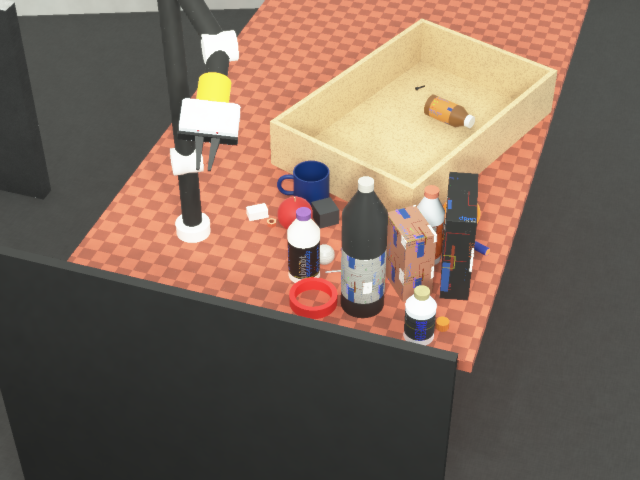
<question>Quick one: depth of point (603, 16)? Tell me briefly.</question>
<answer>It's about 472 cm away.</answer>
<question>Quick one: depth of the box at (409, 251)? Tell me briefly.</question>
<answer>It's about 224 cm away.</answer>
<question>Quick one: depth of the bottle at (303, 247)? Tell me briefly.</question>
<answer>It's about 230 cm away.</answer>
